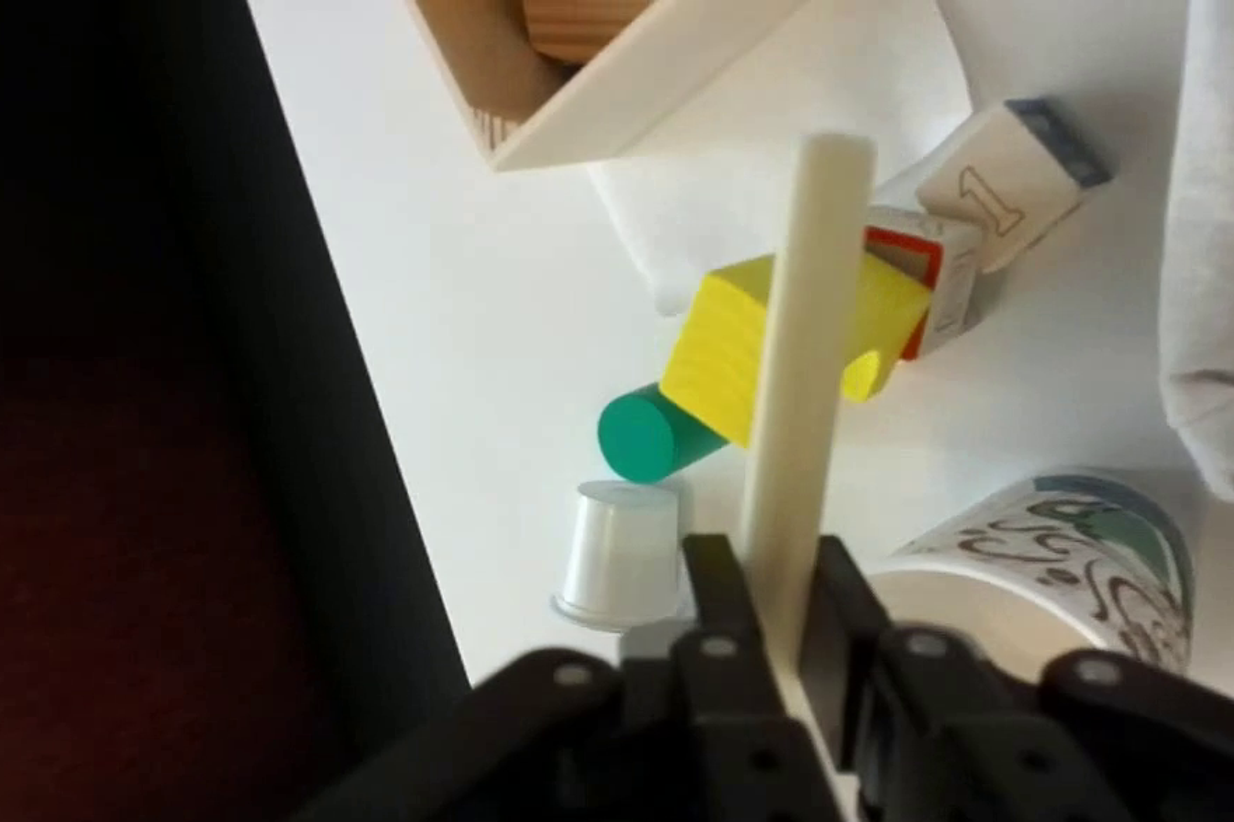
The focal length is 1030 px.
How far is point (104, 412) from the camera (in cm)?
101.6
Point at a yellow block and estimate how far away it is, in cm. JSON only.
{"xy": [710, 350], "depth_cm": 21.8}
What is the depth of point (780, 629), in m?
0.160
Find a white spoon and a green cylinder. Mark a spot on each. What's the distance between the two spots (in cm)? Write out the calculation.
White spoon: pixel (807, 338), depth ≈ 15.2 cm
Green cylinder: pixel (640, 437), depth ≈ 31.7 cm
Difference in the image plane ≈ 1.4 cm
Depth difference = 31.7 - 15.2 = 16.5 cm
Total distance = √(difference in the image plane² + depth difference²) = √(1.4² + 16.5²) = 16.6 cm
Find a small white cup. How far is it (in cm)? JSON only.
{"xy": [621, 553], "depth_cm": 37.7}
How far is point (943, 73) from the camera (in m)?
0.284
